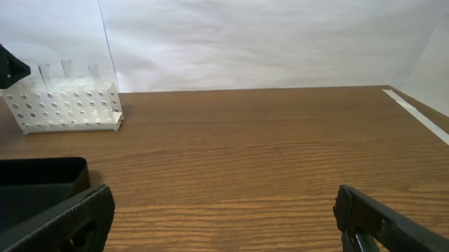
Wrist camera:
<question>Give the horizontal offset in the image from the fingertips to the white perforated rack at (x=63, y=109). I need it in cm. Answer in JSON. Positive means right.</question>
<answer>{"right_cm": -31.9}</answer>
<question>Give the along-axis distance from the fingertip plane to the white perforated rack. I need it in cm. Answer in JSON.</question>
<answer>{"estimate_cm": 28.5}</answer>
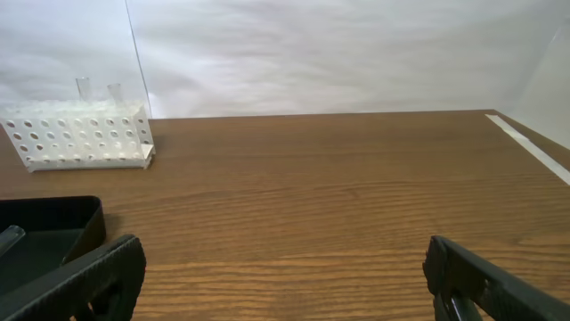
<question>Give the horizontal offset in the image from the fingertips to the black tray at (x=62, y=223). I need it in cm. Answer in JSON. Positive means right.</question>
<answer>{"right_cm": -26.5}</answer>
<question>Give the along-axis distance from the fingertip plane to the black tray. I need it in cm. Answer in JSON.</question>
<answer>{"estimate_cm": 15.2}</answer>
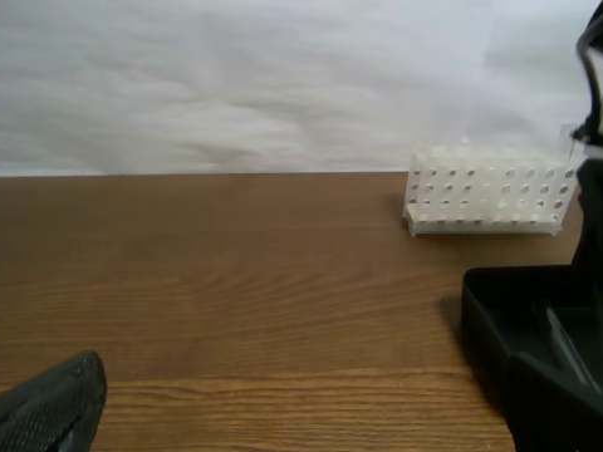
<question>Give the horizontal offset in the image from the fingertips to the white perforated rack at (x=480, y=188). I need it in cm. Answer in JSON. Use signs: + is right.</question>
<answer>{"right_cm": 19.2}</answer>
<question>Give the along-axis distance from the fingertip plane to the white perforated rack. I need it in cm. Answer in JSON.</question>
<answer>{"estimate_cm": 36.3}</answer>
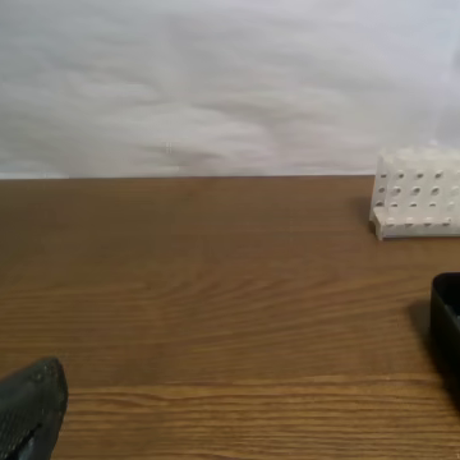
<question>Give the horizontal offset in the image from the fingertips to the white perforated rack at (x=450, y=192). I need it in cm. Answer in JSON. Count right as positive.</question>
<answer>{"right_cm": 19.4}</answer>
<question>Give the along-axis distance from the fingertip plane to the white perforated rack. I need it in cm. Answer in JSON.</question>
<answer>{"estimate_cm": 36.2}</answer>
